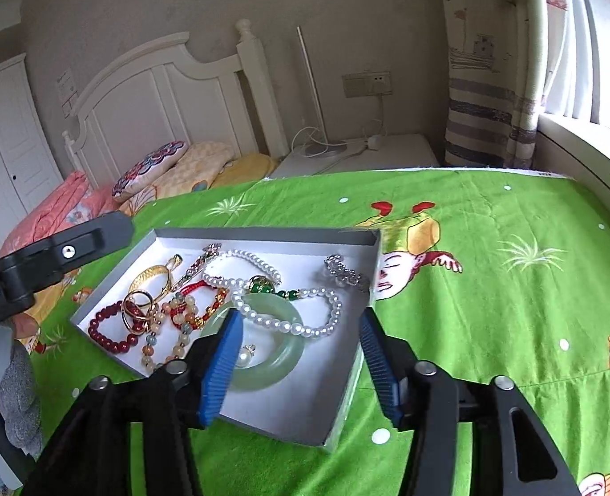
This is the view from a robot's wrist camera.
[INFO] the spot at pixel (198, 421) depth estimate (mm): 60
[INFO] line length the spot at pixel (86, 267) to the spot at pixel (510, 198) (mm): 642
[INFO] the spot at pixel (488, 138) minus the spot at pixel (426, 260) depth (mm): 314
